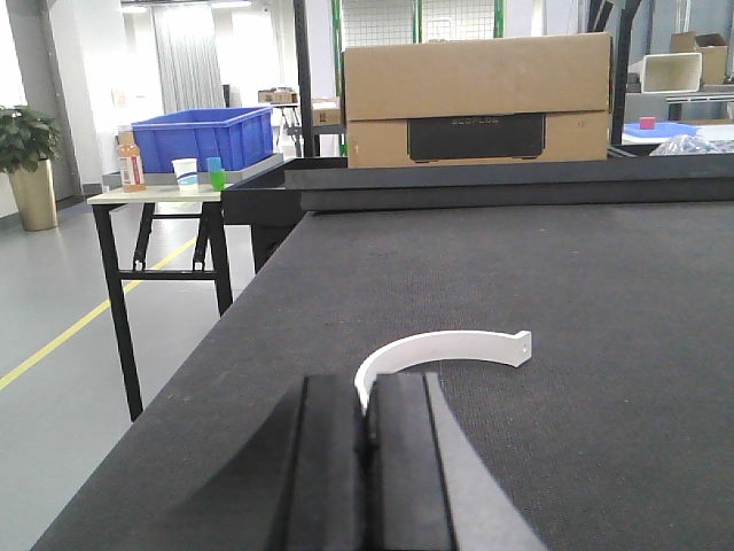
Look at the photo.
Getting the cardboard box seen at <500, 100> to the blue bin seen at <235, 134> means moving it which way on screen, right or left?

left

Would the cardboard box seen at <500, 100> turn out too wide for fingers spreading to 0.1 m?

Yep

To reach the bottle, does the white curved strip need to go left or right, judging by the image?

left

